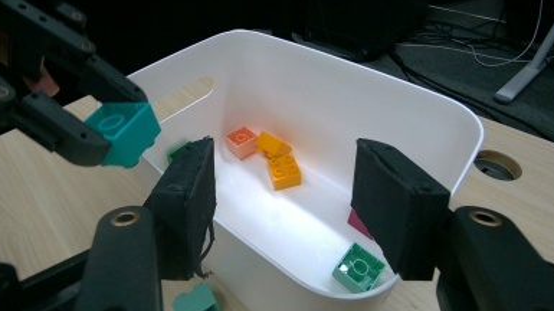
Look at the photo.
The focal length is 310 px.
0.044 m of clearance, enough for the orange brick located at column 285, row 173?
Yes.
